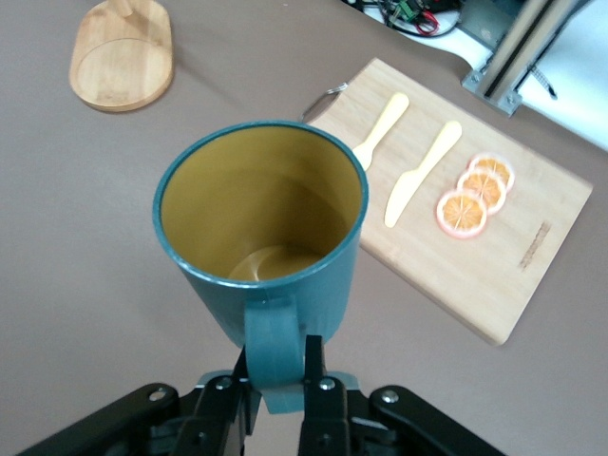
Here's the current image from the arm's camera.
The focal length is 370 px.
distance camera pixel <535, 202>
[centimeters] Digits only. 44.1
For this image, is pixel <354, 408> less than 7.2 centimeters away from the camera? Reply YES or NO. NO
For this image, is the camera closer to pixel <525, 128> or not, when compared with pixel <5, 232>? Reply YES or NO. NO
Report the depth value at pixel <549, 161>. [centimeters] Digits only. 48.0
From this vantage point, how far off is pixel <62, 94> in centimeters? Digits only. 50.0
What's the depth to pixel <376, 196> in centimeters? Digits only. 43.6
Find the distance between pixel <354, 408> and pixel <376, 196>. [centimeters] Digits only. 34.4
